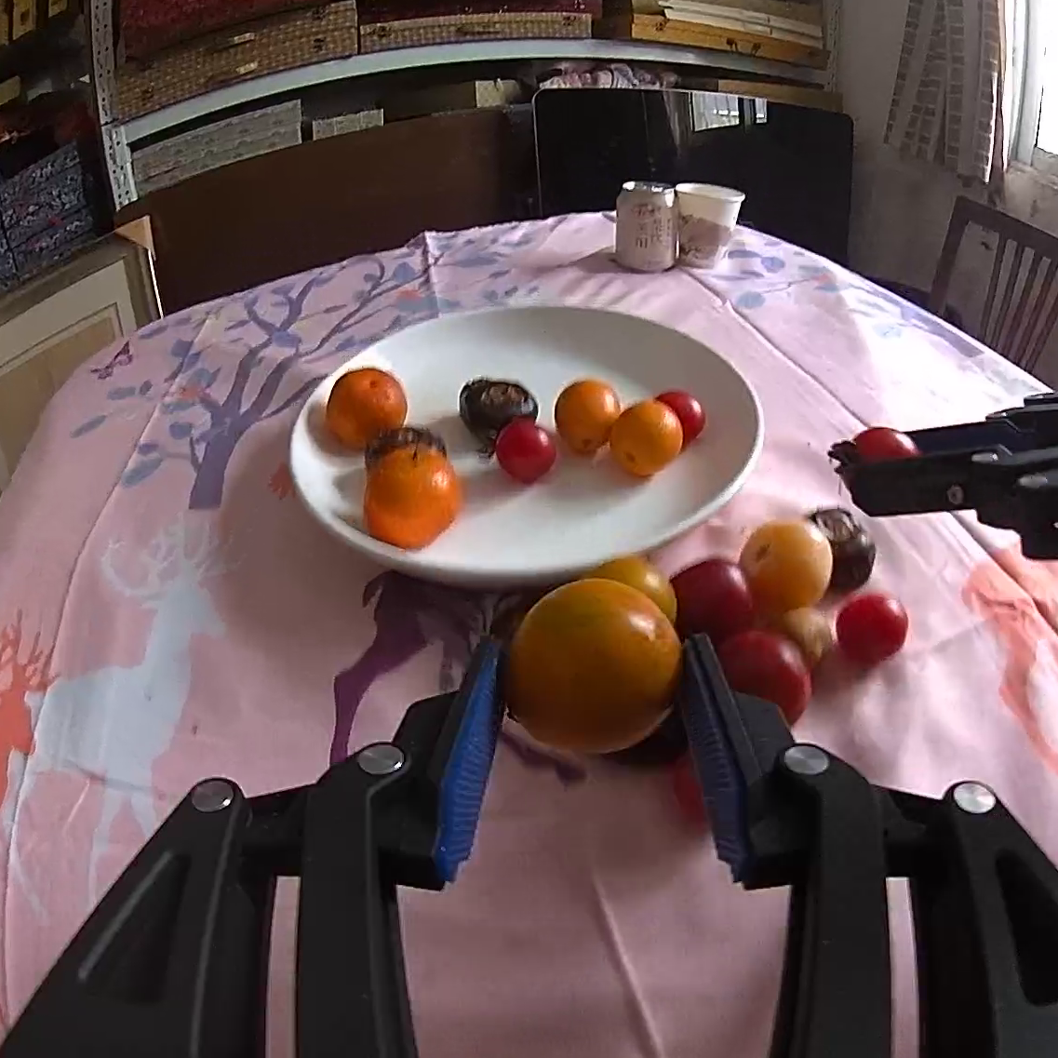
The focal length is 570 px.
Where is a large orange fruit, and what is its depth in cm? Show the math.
Position in the image: (593, 662)
Opposite edges: (507, 657), (679, 675)
Span in pixels = sqrt((679 - 507)^2 + (675 - 657)^2) = 173 px
Actual span: about 3.5 cm
Depth = focal length * actual span / span in pixels = 570 * 3.5 / 173 = 11.5 cm
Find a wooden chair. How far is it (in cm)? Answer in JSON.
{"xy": [1028, 288], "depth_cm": 70.7}
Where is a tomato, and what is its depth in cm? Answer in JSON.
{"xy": [884, 442], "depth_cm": 17.8}
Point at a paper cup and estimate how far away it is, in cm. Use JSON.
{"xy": [709, 223], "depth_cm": 53.3}
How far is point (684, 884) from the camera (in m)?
0.15
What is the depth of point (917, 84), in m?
1.04
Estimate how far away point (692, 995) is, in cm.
12.4
